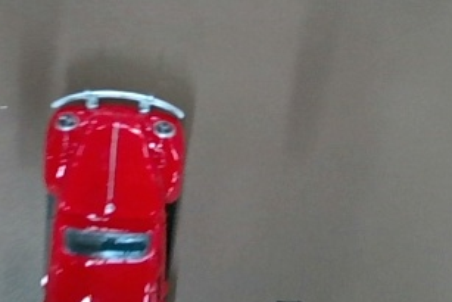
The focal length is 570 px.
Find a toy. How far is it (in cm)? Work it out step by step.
Pixel: (106, 242)
Edge pixels: (48, 241), (167, 252)
Apparent span = √((167 − 48)² + (252 − 241)²) = 120 px
True span ≈ 3.8 cm
Depth = focal length × true span / apparent span = 570 × 3.8 / 120 = 18.1 cm
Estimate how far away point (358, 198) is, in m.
0.211
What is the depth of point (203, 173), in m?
0.208
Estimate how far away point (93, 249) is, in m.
0.177
